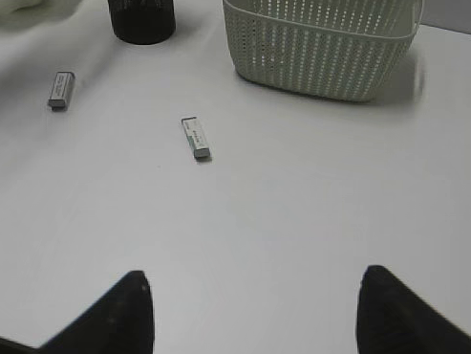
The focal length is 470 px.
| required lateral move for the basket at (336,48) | right |
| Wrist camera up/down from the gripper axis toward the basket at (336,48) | up |
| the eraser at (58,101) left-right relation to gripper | left |
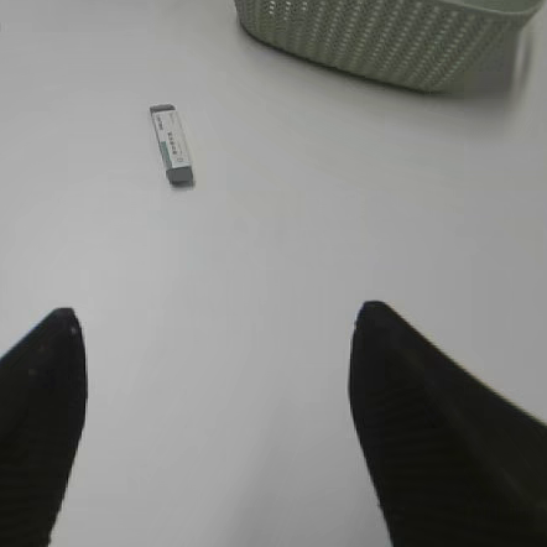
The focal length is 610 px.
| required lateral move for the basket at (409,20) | right |
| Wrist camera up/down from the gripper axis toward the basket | up |
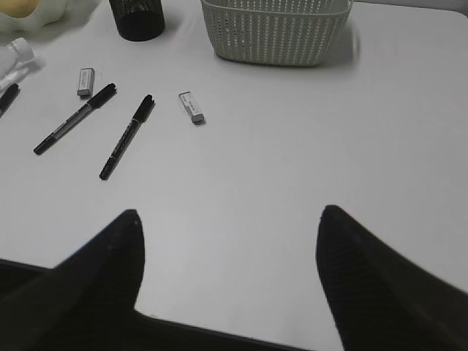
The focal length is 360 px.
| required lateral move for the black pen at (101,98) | left |
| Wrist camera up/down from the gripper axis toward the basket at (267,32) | up |
